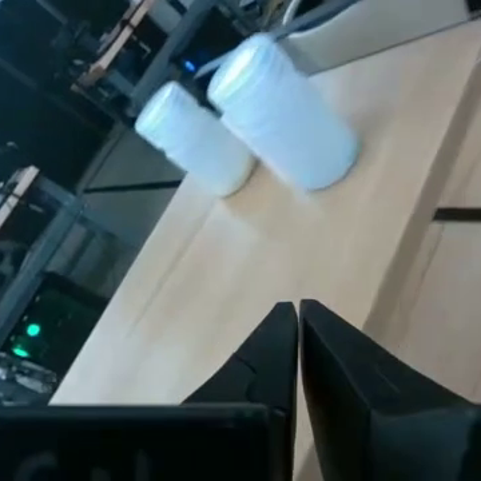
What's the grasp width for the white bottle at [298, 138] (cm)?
3.4 cm

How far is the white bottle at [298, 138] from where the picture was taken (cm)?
17.0 cm

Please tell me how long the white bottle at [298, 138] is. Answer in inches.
2.5 in

